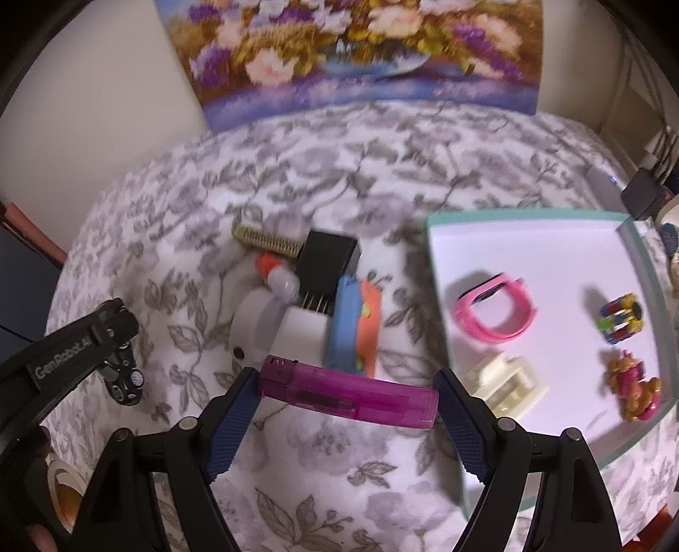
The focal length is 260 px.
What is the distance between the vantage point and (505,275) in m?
0.173

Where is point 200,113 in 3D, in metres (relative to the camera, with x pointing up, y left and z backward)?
(0.386, 0.300, -0.376)

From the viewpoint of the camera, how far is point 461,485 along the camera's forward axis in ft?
0.464

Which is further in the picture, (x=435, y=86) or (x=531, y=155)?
(x=435, y=86)

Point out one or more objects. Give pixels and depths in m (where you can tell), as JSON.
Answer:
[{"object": "teal-rimmed white tray", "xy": [530, 263], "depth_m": 0.192}, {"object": "pink wristband", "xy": [495, 312], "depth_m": 0.184}, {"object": "purple lighter", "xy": [348, 392], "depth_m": 0.104}, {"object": "flower painting", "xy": [360, 55]}, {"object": "cream hair clip", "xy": [505, 381]}]

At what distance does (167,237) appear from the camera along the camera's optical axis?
27.0cm

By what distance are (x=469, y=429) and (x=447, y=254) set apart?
165 mm

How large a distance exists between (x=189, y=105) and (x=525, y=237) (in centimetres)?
61.8

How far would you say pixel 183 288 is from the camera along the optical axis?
251mm

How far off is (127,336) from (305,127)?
1.169 ft

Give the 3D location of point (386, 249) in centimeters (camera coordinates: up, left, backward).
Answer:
(4.3, -3.7, -22.4)

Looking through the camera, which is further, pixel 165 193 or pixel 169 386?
pixel 165 193

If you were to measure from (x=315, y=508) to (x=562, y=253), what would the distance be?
1.041ft

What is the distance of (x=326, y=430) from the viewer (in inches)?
6.97

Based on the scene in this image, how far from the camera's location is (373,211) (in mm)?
242

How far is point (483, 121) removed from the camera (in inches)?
11.05

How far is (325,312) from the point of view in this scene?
19.9 cm

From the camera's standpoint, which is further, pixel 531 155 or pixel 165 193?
pixel 165 193
